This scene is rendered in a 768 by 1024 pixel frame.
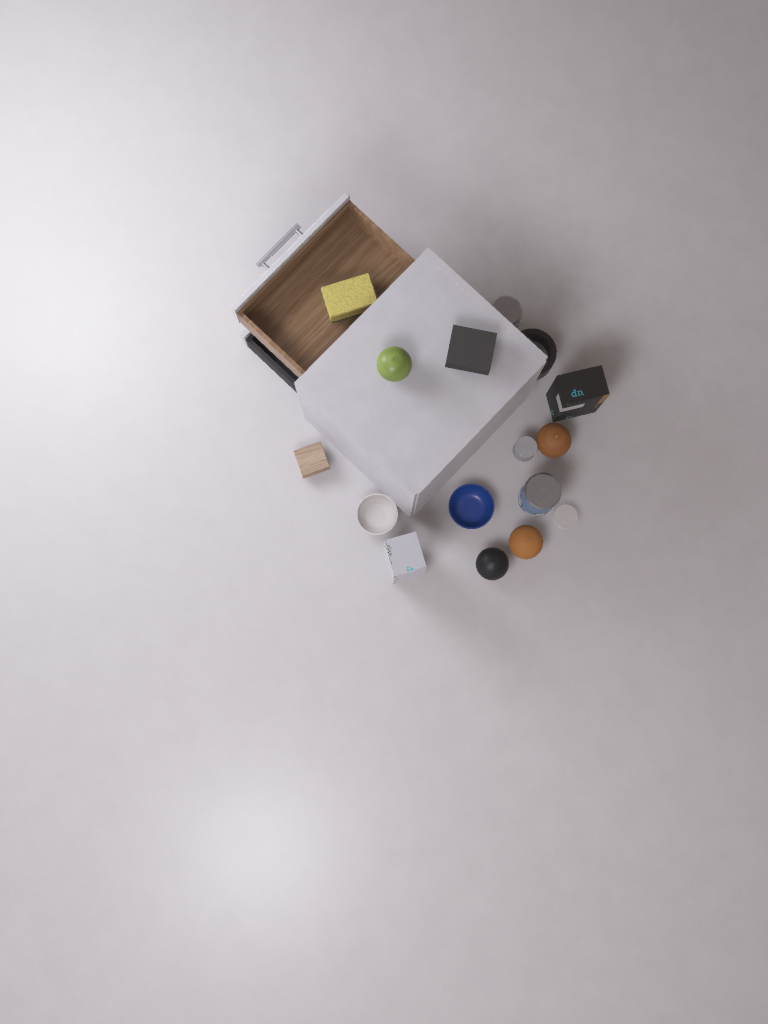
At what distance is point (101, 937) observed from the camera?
92.09 inches

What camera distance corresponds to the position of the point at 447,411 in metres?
2.168

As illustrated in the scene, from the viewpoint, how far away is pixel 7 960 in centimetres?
233.3

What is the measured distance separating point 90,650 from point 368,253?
3.159ft

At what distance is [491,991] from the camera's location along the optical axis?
232.8cm

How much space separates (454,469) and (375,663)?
0.421m

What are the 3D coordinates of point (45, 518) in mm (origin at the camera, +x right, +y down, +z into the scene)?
(-691, 13, 2448)

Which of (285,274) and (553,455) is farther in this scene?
(553,455)

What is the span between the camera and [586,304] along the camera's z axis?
2.513 meters

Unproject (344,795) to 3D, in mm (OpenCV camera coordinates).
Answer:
(-78, 562, 2377)

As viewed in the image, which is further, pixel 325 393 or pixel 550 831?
pixel 550 831

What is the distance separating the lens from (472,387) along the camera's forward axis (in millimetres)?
2174

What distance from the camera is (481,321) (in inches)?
86.26

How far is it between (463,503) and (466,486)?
0.039 meters

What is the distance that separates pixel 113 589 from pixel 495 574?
77.1cm

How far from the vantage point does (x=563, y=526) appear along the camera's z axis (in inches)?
95.91

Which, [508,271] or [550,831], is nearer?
[550,831]
